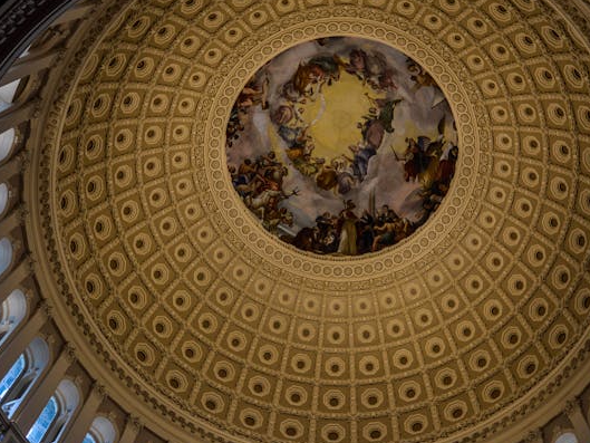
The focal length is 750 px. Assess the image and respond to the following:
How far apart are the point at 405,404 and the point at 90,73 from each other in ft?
51.1

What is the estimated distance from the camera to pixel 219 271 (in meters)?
29.6

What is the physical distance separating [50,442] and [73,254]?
6.23 m

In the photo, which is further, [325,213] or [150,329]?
[325,213]

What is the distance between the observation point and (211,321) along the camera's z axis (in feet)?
94.6

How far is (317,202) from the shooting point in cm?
3237

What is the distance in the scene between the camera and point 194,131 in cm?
2907

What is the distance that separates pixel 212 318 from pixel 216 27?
10.8 metres

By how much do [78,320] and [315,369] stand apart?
9.65 meters

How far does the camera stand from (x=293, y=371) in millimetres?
28794

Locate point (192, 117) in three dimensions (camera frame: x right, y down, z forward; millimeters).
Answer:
(-3882, -3938, 28814)

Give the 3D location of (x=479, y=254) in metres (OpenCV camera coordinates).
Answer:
(7.10, 1.29, 28.71)

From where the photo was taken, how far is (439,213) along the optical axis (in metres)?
29.8

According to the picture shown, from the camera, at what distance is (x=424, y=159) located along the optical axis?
31.0 meters

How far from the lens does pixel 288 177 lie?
106ft

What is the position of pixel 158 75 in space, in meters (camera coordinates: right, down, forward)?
(-4.73, -5.09, 26.52)

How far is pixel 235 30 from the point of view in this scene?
89.8ft

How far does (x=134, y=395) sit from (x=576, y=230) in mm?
15532

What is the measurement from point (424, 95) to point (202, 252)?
10763 millimetres

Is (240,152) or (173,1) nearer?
(173,1)
